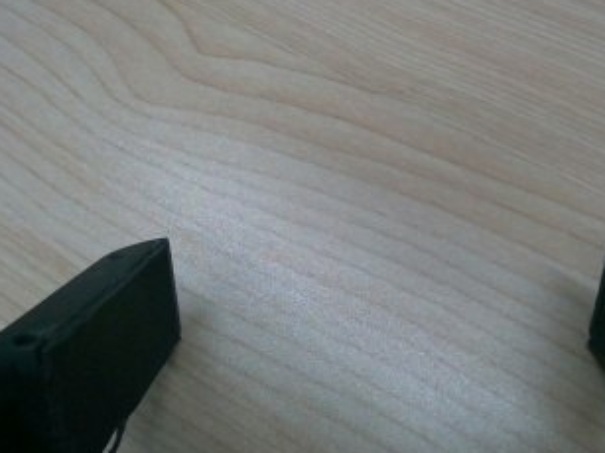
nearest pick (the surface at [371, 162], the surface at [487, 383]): The surface at [487, 383].
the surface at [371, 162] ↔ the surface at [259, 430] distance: 7.1 centimeters.
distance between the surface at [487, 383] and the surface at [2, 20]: 18.7 centimeters.
